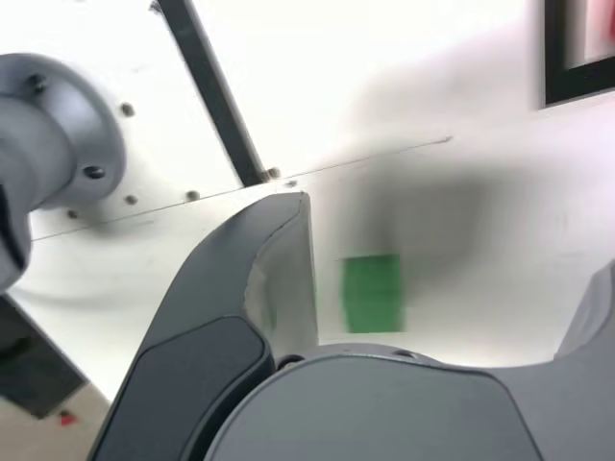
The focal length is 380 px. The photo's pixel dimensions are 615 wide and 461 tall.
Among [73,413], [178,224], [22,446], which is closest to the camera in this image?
[178,224]

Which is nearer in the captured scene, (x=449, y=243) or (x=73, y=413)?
(x=449, y=243)

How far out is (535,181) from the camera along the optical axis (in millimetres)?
231

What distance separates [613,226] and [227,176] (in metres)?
0.256

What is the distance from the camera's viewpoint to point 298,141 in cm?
23.9

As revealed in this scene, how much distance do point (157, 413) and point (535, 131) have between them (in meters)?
0.238

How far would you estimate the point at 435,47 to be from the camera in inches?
7.86

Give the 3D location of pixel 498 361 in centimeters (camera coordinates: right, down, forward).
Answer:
(16.6, 11.2, 32.0)

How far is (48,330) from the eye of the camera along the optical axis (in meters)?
0.389

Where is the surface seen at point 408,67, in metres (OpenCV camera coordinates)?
(0.058, -0.091, 0.207)

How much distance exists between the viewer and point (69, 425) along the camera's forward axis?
89.46 inches

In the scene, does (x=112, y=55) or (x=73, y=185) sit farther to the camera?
(x=73, y=185)

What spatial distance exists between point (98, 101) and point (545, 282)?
33.2cm

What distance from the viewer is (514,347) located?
1.011 ft

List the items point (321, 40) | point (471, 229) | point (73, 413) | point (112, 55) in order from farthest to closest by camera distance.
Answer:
point (73, 413)
point (471, 229)
point (112, 55)
point (321, 40)

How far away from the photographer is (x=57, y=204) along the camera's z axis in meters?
0.273

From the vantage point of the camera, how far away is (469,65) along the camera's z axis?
0.202 m

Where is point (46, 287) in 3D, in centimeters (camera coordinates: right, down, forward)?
(-24.5, 5.4, 35.2)

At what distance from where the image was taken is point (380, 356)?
6.0cm

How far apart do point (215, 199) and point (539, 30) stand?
21.7 cm

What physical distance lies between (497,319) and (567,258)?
7.0cm

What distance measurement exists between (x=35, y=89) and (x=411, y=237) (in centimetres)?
26.1

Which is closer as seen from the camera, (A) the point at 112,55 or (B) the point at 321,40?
(B) the point at 321,40
